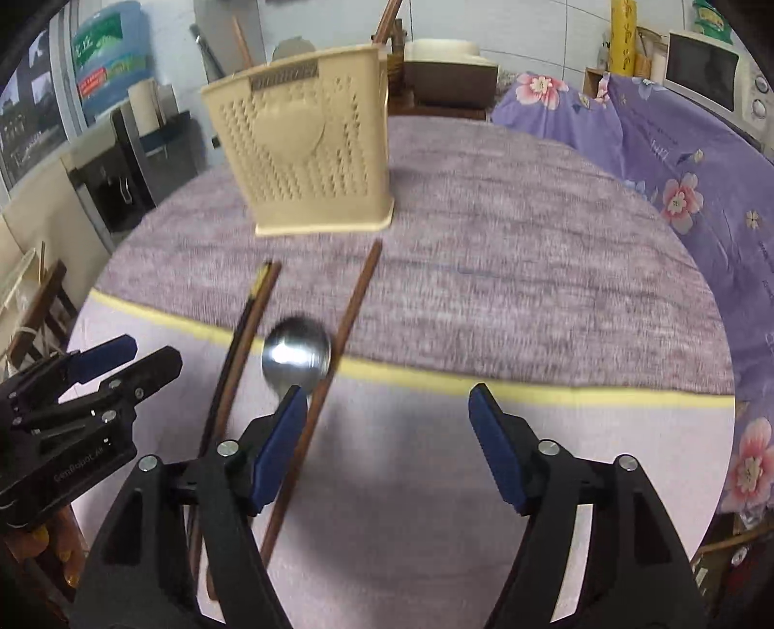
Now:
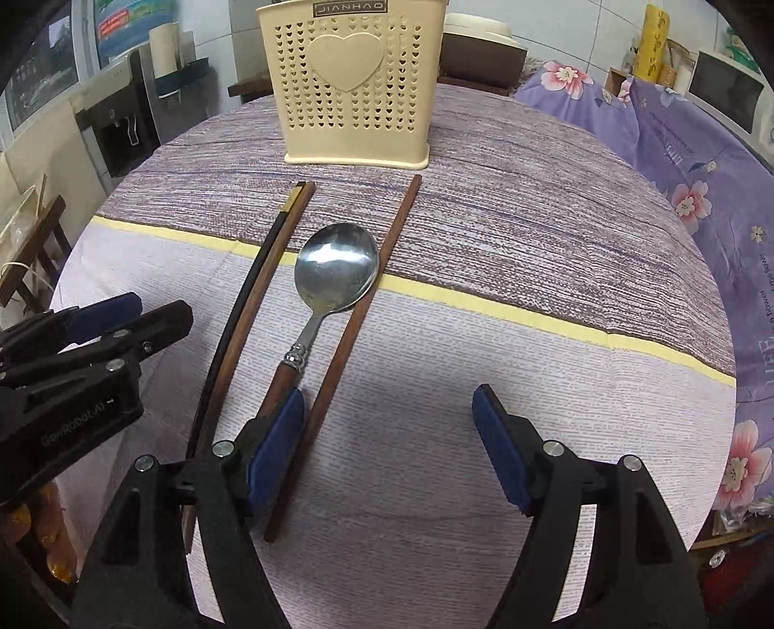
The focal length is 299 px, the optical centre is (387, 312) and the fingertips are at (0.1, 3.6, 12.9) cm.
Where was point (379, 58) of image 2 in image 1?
[321, 127]
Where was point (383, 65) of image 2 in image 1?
[326, 133]
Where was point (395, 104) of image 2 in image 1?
[346, 169]
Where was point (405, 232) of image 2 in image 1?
[363, 308]
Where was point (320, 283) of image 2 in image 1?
[280, 377]
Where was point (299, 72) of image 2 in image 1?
[251, 148]
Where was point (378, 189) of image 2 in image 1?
[340, 262]
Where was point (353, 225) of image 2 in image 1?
[305, 318]
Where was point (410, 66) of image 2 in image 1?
[353, 129]
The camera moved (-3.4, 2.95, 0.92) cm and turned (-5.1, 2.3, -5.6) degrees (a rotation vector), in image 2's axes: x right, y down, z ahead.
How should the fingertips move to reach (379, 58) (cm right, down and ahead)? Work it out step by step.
In image 1: (321, 127)
Lens distortion: too large to triangulate
Depth ≈ 15.5 cm
Right of the camera ≈ -0.6 cm
Down from the camera ≈ -18.1 cm
Offset = (right, down, depth) − fingertips = (-0.6, -18.1, 15.5) − (0.1, 3.6, 12.9) = (-0.7, -21.7, 2.6) cm
Is that point where the fingertips would close? no
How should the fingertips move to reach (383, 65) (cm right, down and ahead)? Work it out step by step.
In image 1: (326, 133)
Lens distortion: too large to triangulate
Depth ≈ 16.0 cm
Right of the camera ≈ -0.3 cm
Down from the camera ≈ -17.8 cm
Offset = (right, down, depth) − fingertips = (-0.3, -17.8, 16.0) − (0.1, 3.6, 12.9) = (-0.4, -21.4, 3.1) cm
Is that point where the fingertips would close? no
